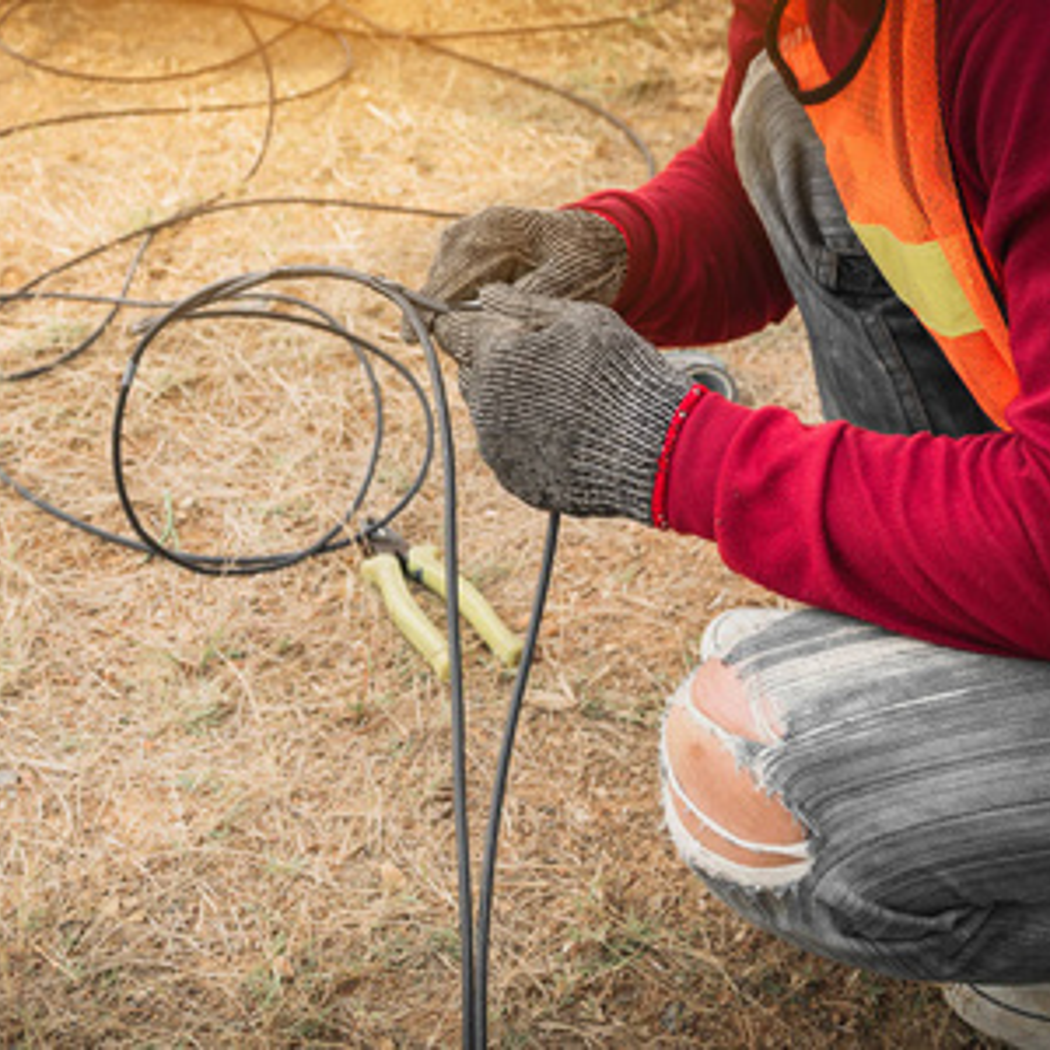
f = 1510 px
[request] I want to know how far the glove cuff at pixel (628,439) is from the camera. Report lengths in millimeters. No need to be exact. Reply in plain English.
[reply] Looks like 721 mm.
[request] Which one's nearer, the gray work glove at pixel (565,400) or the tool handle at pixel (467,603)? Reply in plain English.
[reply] Pretty sure it's the gray work glove.
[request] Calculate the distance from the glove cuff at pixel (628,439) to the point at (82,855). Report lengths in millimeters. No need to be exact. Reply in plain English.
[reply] Around 434 mm.
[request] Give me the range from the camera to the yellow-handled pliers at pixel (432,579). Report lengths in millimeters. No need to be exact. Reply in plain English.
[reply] Roughly 1057 mm from the viewpoint.
